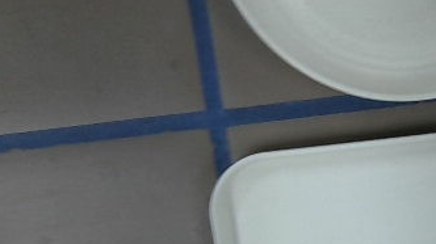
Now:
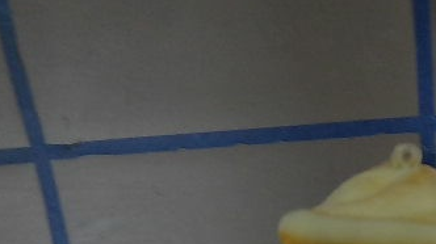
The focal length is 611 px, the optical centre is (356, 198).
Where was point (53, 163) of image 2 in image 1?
out of view
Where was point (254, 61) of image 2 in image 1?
[20, 58]
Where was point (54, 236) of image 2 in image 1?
out of view
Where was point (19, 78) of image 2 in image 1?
out of view
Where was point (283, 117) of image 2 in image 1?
[58, 118]
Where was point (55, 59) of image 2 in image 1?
out of view
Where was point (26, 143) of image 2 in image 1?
out of view
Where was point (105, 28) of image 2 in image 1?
out of view
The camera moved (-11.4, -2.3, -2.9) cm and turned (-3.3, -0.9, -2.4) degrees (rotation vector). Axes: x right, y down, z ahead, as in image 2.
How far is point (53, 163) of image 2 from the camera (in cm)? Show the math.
Same point in image 1: out of view, so can't triangulate
Estimated depth ≈ 37.7 cm
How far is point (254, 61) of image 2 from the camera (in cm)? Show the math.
Same point in image 1: (20, 58)
Lens distortion: small
With the camera's turn undone = (20, 58) rotated by (3.3, 0.9, 2.4) degrees = (34, 8)
Parallax in x = 34 − 254 = -220 px
Pixels from centre = 34 − 356 = -322 px
Depth = (focal length × move right − pixels from centre × move ahead) / parallax = (611 × (-11.4) − (-322) × (-2.9)) / (-220) = (-6965.4 − 933.8) / (-220) = -7899.2 / (-220) = 35.9 cm
